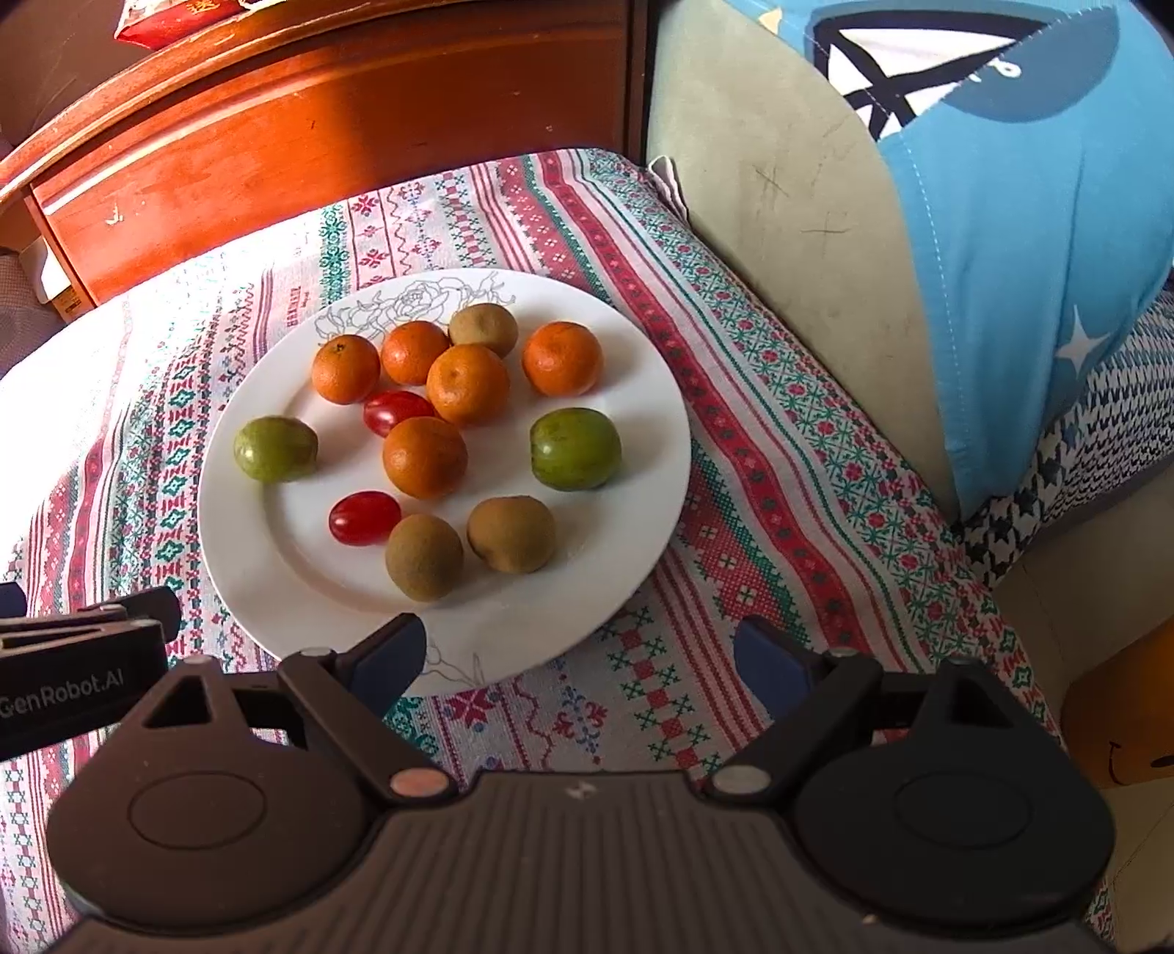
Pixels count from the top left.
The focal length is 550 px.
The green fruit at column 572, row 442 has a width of 31 mm.
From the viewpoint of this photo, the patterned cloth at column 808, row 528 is 194 mm away.
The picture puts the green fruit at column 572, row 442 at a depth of 182 mm.
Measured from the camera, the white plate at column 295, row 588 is 175 mm away.
